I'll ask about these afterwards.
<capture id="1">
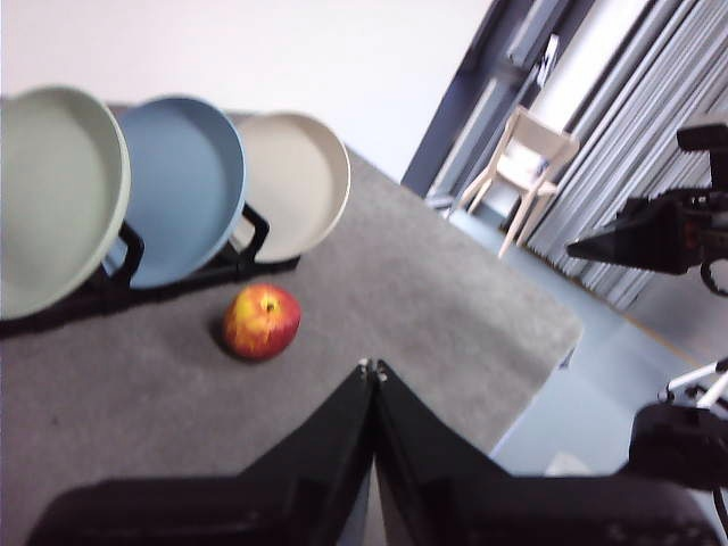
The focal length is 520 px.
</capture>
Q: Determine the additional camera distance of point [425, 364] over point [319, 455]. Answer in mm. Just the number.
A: 567
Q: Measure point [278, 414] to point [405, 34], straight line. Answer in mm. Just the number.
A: 1164
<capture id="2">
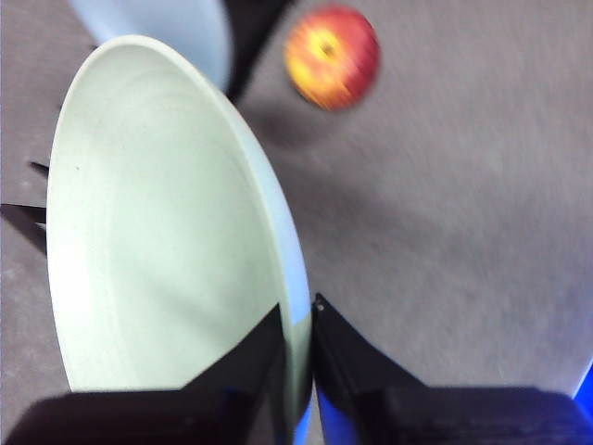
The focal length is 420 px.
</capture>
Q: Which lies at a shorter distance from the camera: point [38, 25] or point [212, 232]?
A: point [212, 232]
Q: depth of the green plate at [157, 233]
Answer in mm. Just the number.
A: 199
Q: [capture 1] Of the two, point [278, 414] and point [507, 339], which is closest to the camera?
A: point [278, 414]
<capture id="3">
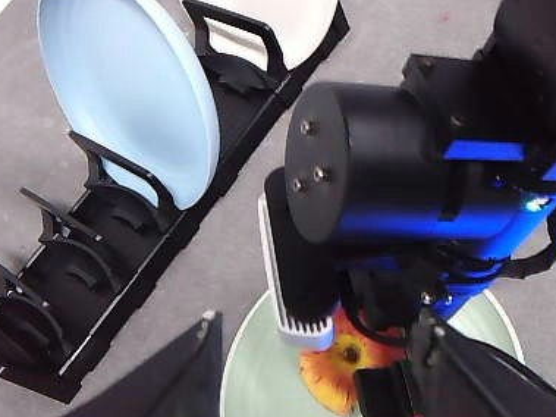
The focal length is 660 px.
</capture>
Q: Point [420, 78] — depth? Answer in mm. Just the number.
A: 221
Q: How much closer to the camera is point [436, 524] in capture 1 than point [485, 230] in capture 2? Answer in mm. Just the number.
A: 238
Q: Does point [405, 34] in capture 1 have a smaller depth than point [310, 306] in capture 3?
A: no
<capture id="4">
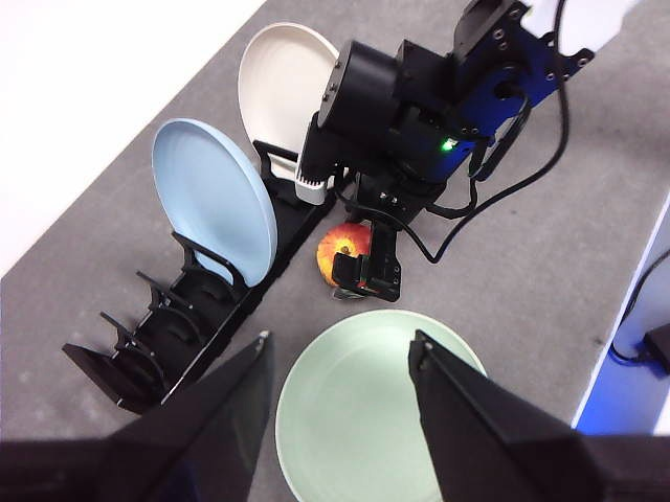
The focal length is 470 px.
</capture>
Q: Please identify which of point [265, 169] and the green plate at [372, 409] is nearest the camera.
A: green plate at [372, 409]
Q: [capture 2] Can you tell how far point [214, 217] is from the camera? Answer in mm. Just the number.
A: 170
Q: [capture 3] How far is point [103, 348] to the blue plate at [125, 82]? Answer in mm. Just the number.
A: 216
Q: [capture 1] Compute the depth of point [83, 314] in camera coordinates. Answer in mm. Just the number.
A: 474
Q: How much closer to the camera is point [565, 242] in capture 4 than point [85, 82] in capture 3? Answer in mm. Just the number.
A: 93
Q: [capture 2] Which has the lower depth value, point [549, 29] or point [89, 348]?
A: point [89, 348]
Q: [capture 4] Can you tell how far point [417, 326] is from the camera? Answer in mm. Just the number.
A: 488
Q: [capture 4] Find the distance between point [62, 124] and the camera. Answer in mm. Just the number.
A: 759
